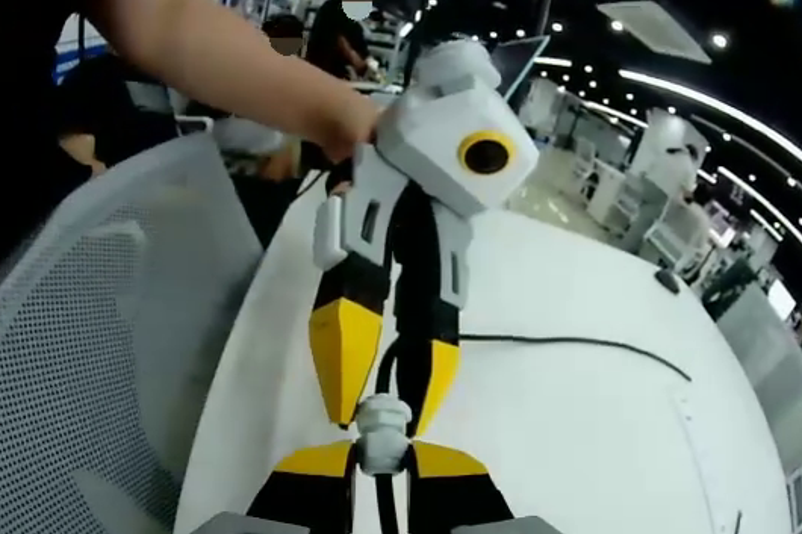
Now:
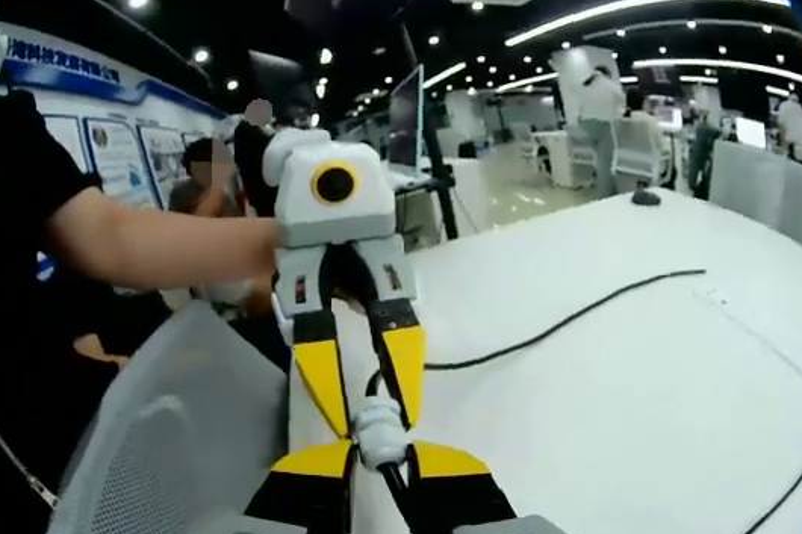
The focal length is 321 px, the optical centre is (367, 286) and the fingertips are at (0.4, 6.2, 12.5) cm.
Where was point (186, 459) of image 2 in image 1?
[123, 299]
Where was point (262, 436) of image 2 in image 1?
[212, 302]
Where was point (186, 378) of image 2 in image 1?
[159, 212]
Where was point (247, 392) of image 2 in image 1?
[217, 251]
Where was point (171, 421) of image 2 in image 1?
[125, 250]
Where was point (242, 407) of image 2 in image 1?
[205, 265]
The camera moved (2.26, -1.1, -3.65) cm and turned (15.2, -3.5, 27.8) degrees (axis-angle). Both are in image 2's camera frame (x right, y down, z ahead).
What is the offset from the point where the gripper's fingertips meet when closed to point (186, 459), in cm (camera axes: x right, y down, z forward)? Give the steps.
Match in image 1: (123, 299)
Lens distortion: too large to triangulate
Depth ≈ 20.9 cm
Right of the camera ≈ -15.2 cm
Down from the camera ≈ 14.5 cm
From the fingertips = (right, down, depth) − fingertips = (-15.2, 14.5, 20.9) − (0.4, 6.2, 12.5) = (-15.6, 8.3, 8.4) cm
Between the fingers? no
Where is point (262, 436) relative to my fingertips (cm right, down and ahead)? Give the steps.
Match in image 1: (212, 302)
Lens distortion: too large to triangulate
Depth ≈ 29.1 cm
Right of the camera ≈ -10.8 cm
Down from the camera ≈ 15.4 cm
From the fingertips = (right, down, depth) − fingertips = (-10.8, 15.4, 29.1) − (0.4, 6.2, 12.5) = (-11.2, 9.2, 16.6) cm
Between the fingers? no
